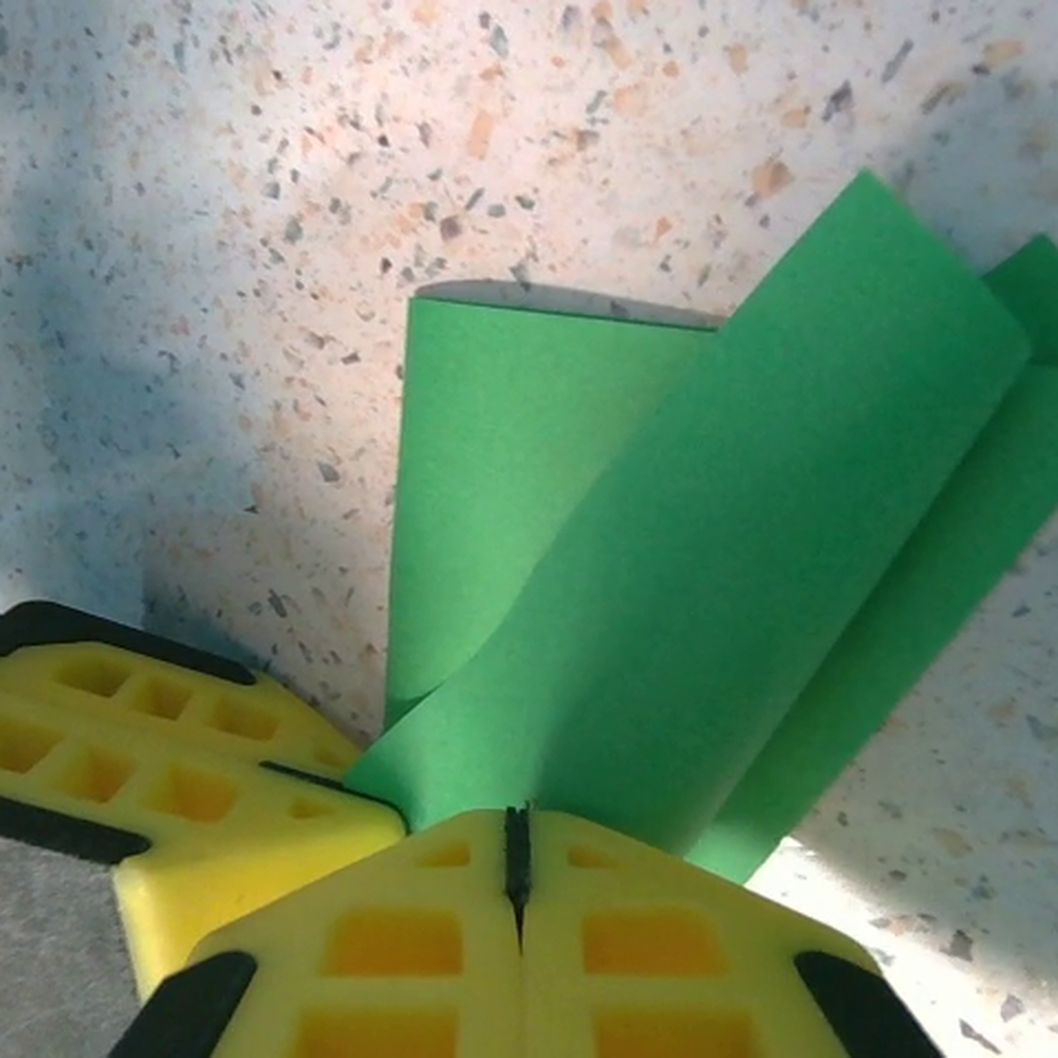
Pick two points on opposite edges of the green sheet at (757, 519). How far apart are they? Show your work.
True size ≈ 7.3 cm
Endpoints: (402, 463), (1007, 559)
Size in pixels = √((1007 − 402)² + (559 − 463)²) = 613 px
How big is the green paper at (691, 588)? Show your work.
True size ≈ 7.0 cm
Endpoints: (529, 796), (951, 256)
Size in pixels = √((951 − 529)² + (796 − 256)²) = 685 px
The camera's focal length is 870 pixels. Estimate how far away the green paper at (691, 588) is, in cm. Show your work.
Depth = focal length × true size / size in pixels = 870 × 7.0 / 685 = 8.9 cm
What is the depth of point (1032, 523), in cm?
7.6
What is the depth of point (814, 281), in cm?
7.5
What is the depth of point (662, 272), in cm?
9.3
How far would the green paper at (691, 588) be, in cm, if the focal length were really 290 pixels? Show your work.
Depth = focal length × true size / size in pixels = 290 × 7.0 / 685 = 3.0 cm
